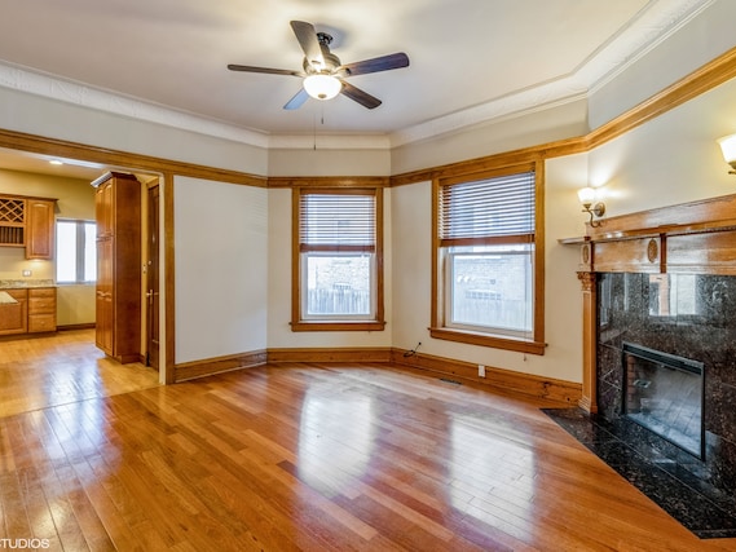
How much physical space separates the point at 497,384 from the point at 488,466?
174 centimetres

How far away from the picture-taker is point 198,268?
4.50 metres

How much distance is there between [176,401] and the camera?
3716 millimetres

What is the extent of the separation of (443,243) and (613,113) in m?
2.05

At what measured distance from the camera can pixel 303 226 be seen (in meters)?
5.14

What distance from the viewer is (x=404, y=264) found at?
4.99m

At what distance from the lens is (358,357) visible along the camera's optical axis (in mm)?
5147

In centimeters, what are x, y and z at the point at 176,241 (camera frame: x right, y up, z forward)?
(-216, 39, 433)

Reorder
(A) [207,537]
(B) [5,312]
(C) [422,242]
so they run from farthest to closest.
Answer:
(B) [5,312]
(C) [422,242]
(A) [207,537]

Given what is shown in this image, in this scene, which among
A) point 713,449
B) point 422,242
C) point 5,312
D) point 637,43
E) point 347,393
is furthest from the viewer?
point 5,312

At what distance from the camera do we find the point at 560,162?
377cm

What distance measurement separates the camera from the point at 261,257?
5063mm

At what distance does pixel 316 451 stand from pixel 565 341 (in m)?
2.57

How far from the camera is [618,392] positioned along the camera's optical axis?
3211 mm

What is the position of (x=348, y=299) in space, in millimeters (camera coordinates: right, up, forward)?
(-265, -312, 5191)

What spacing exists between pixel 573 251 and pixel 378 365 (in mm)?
2622

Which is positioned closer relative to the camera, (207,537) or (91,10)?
(207,537)

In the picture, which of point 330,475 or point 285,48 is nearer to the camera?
point 330,475

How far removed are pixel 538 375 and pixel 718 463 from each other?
5.40 feet

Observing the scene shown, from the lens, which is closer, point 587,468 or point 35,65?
point 587,468

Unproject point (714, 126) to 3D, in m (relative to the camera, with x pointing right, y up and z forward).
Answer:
(2.08, 0.90, 2.38)

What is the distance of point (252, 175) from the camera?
496 cm

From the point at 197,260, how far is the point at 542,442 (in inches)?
154
